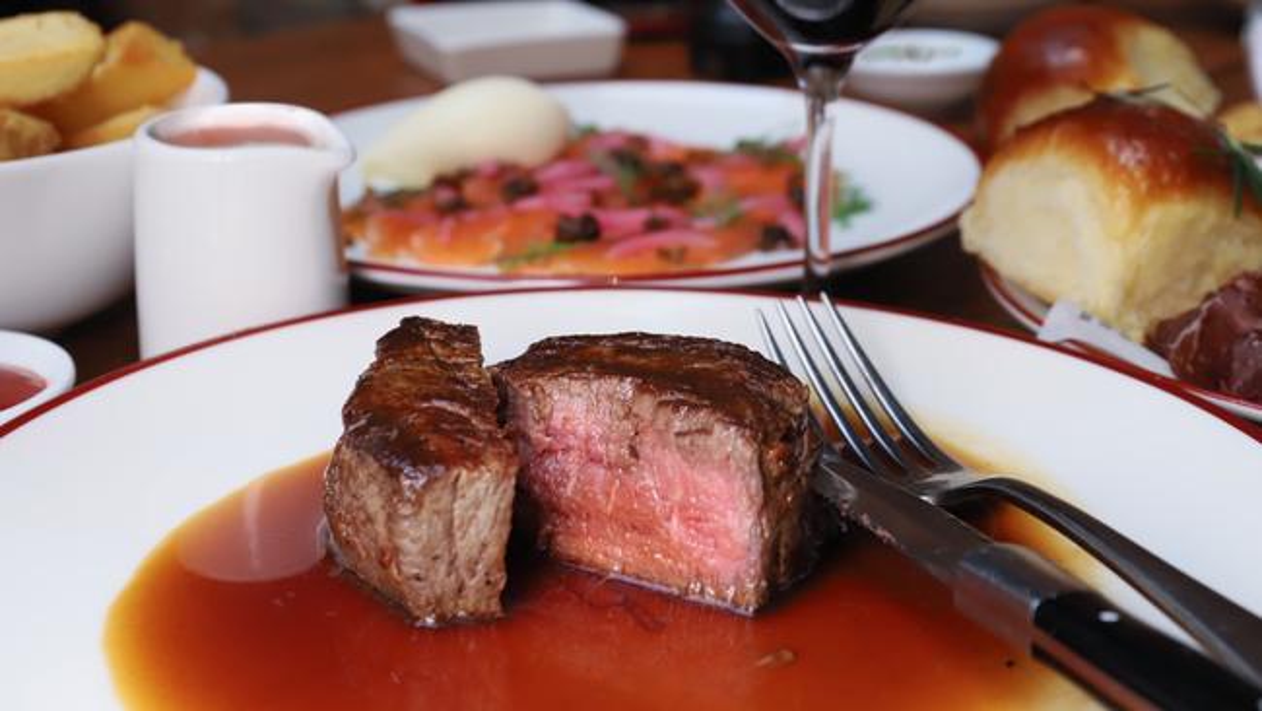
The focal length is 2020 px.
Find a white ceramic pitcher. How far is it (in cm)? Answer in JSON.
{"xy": [235, 220], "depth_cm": 60.8}
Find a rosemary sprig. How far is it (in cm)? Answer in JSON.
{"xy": [1224, 148], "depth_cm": 63.9}
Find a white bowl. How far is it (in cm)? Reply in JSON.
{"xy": [923, 68], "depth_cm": 93.4}
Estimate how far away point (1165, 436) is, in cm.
52.9
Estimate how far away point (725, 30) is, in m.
1.019
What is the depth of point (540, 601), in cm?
50.3
